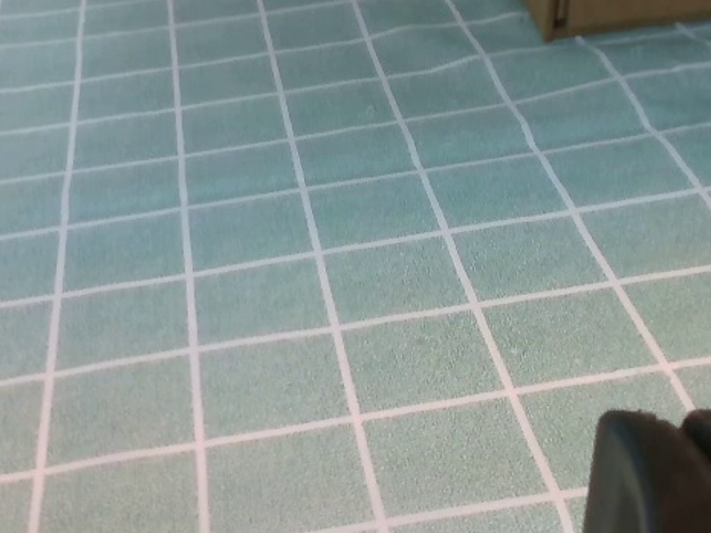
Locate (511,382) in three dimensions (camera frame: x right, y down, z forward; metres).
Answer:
(0.046, 0.034, 0.274)

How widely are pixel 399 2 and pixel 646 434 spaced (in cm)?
37.8

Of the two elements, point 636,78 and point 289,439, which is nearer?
point 289,439

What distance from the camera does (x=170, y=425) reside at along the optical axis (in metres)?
0.270

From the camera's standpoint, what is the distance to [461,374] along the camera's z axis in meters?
0.278

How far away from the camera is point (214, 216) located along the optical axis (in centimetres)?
34.1

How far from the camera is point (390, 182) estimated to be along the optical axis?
1.145 ft

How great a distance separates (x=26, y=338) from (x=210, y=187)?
92mm

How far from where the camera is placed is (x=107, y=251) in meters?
0.330

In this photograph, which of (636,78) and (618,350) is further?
(636,78)

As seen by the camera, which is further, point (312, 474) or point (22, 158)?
point (22, 158)

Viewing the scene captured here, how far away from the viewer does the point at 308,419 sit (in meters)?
0.269

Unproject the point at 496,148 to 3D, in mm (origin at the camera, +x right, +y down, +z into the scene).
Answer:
(54, -45, 360)

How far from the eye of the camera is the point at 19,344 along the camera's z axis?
29.8 centimetres

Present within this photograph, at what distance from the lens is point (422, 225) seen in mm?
329

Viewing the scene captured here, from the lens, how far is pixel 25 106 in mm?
406

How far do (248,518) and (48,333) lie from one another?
0.102 meters

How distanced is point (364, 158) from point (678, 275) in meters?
0.124

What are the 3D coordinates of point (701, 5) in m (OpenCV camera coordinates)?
(0.148, -0.112, 0.410)

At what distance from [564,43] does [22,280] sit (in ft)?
0.814

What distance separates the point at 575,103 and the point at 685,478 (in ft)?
0.984
